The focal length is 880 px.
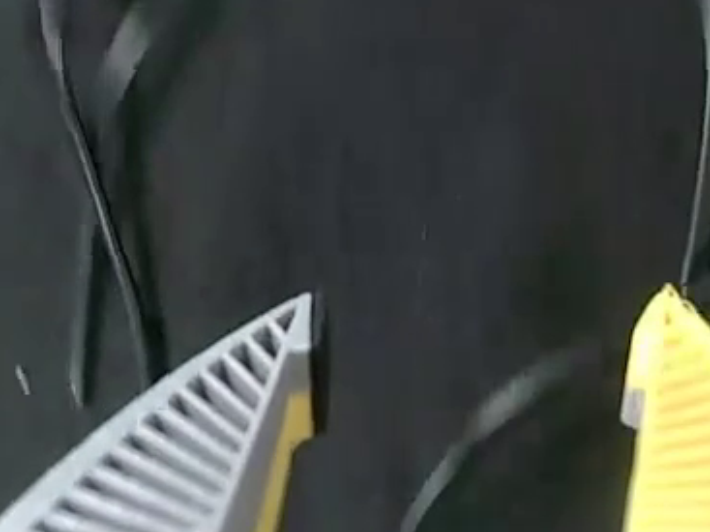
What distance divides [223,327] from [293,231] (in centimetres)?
2.5

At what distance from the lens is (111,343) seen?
0.192 meters

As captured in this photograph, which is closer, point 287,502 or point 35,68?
point 287,502

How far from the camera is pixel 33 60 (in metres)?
0.220

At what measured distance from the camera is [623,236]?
16.4cm

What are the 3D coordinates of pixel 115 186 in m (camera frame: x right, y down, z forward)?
(-0.055, -0.018, 0.202)

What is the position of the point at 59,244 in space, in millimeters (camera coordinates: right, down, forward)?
(-68, -5, 203)

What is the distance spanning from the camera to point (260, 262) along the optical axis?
18.6cm

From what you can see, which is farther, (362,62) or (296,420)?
(362,62)

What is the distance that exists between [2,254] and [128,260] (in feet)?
0.111

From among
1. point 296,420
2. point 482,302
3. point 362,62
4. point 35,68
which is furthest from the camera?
point 35,68

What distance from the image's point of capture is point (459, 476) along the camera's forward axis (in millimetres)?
163

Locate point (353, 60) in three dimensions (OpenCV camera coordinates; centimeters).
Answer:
(0.0, -4.5, 19.2)

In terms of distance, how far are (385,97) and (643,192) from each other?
57 millimetres

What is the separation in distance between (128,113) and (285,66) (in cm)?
4.0

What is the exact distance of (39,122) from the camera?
21.4cm

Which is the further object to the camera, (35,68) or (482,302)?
(35,68)

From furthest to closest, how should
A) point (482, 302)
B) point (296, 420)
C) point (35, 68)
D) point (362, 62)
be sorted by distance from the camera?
point (35, 68) → point (362, 62) → point (482, 302) → point (296, 420)

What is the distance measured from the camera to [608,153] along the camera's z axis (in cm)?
16.9

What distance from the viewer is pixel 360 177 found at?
18.4 cm

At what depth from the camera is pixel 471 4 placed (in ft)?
0.612

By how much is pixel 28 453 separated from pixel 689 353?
141 millimetres

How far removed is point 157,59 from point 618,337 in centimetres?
12.3
